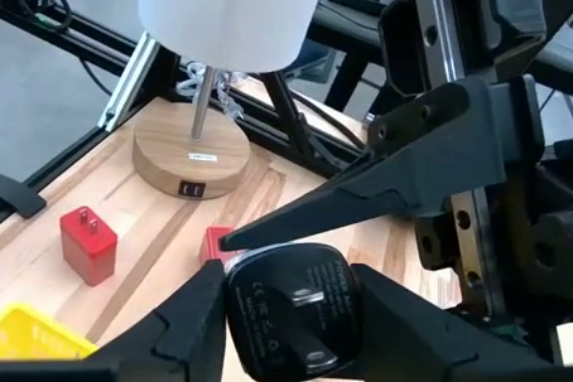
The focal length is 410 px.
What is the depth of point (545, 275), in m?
0.119
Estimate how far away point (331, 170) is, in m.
0.557
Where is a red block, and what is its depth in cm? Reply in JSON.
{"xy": [87, 233], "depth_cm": 34.1}
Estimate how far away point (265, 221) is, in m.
0.115
